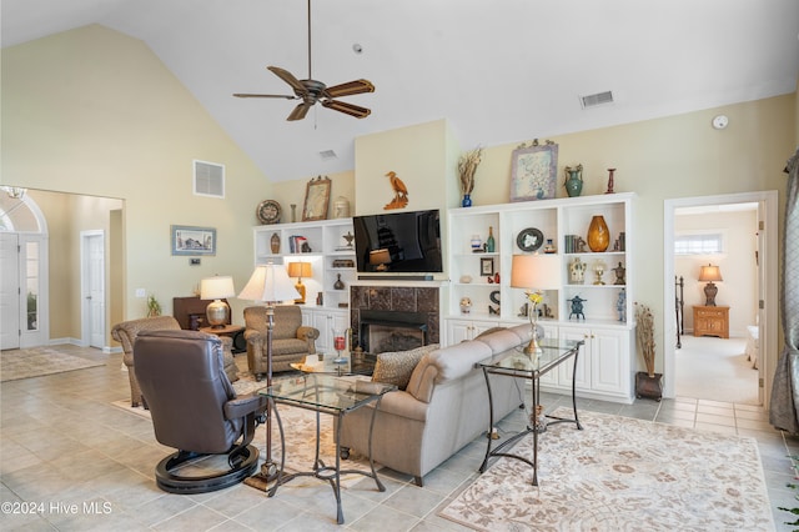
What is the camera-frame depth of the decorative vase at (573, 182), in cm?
563.5
